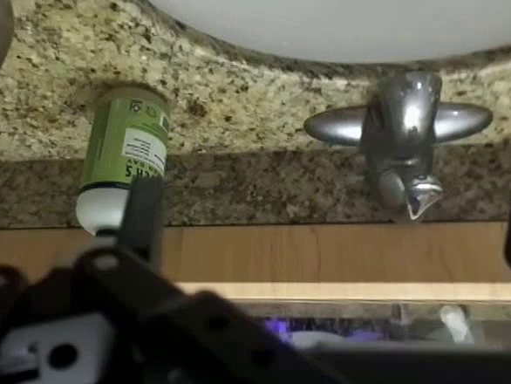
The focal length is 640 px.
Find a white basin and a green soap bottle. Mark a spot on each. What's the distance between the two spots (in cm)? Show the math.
White basin: at (406, 3), depth: about 49.1 cm
Green soap bottle: at (127, 152), depth: about 52.4 cm
Difference in the image plane: about 24.8 cm
Depth difference = 52.4 - 49.1 = 3.3 cm
Total distance = sqrt(difference in the image plane^2 + depth difference^2) = sqrt(24.8^2 + 3.3^2) = 25.0 cm
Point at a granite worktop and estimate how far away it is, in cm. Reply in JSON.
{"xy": [49, 73], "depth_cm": 56.2}
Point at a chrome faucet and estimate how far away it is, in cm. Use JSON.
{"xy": [401, 133], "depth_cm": 46.0}
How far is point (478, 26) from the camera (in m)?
0.51
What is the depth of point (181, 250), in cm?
59.6
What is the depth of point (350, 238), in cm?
57.4
